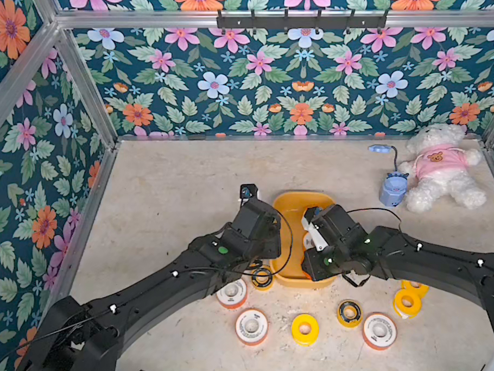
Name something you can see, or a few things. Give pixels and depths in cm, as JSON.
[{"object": "black hook rail", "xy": [251, 23], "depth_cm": 93.7}, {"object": "white plush bear pink shirt", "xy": [439, 163], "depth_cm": 105.1}]
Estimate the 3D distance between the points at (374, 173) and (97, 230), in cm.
76.9
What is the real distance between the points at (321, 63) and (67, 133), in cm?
69.8
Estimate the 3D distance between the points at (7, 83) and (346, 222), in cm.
71.3
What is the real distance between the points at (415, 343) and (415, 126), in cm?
65.7
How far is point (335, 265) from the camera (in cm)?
76.5
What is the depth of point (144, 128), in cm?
124.0
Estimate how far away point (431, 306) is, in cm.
88.9
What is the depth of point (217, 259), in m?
0.60
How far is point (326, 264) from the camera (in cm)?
78.1
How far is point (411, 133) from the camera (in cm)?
124.1
